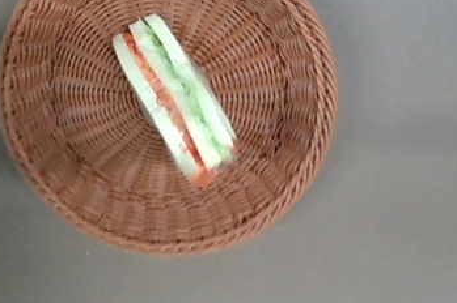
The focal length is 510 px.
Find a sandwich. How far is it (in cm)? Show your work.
Position in the image: (174, 93)
Edge pixels: (149, 115), (207, 82)
Span in pixels = √((207 − 149)² + (115 − 82)²) = 67 px
Physical span ≈ 5.2 cm
Distance = focal length × physical span ÷ span in pixels = 510 × 5.2 ÷ 67 = 39.6 cm
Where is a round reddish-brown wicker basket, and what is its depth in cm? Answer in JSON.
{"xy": [84, 144], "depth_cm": 49.9}
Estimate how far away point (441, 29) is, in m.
0.45
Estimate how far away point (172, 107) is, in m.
0.39
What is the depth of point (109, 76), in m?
0.47
